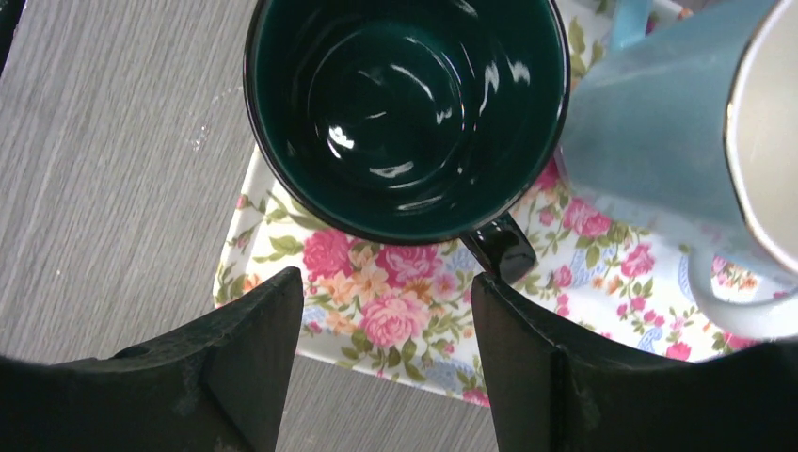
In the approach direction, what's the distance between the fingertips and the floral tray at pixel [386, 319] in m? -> About 0.020 m
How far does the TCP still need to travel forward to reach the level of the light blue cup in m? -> About 0.008 m
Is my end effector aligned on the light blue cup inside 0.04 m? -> No
